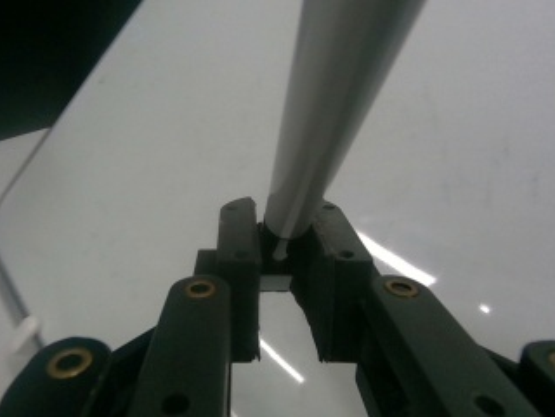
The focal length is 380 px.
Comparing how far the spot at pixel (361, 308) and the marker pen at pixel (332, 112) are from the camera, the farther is the spot at pixel (361, 308).
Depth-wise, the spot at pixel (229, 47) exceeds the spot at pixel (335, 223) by 4.7 inches.
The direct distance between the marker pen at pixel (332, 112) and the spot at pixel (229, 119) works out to 5.7 inches.
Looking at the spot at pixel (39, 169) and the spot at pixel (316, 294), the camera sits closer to the spot at pixel (316, 294).
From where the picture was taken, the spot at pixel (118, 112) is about 9.4 inches away.
